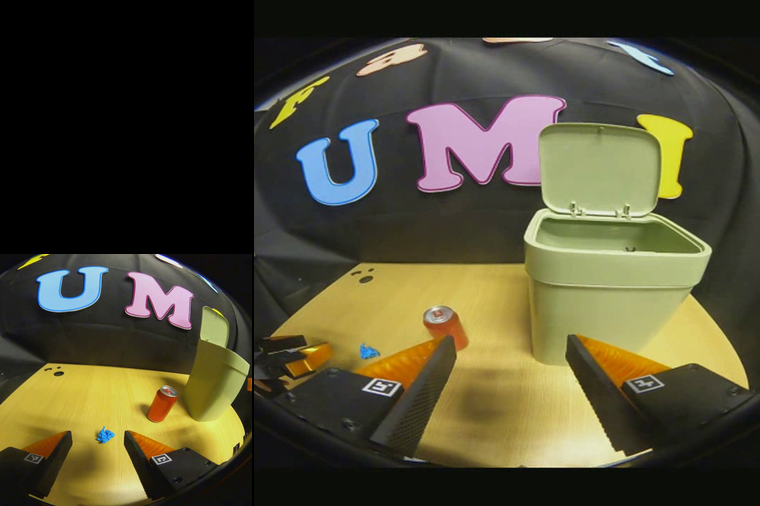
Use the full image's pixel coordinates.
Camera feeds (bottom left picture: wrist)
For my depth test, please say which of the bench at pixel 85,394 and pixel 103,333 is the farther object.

Pixel 103,333

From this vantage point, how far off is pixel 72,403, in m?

0.331 m

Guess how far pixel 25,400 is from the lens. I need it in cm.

27.7 cm

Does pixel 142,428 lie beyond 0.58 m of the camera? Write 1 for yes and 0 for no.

0

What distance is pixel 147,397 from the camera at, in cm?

43.5 cm

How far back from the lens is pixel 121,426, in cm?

28.8 cm

